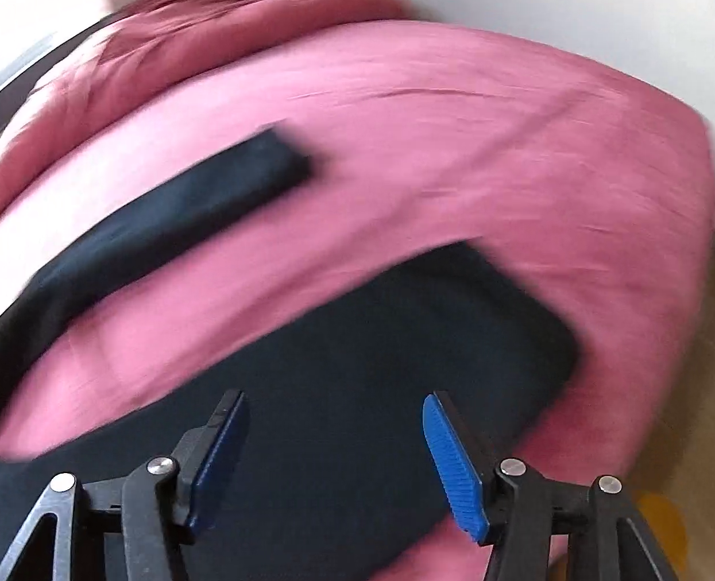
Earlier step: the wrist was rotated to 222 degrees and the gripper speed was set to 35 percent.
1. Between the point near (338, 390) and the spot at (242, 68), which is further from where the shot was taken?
The spot at (242, 68).
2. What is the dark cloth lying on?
It is lying on a pink fabric surface that looks like a bed.
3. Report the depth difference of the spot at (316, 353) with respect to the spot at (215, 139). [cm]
-28 cm.
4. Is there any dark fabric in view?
Yes, there is dark fabric in view.
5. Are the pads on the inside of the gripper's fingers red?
No, they're blue.
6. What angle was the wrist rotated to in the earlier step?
The wrist was rotated to 222 degrees.
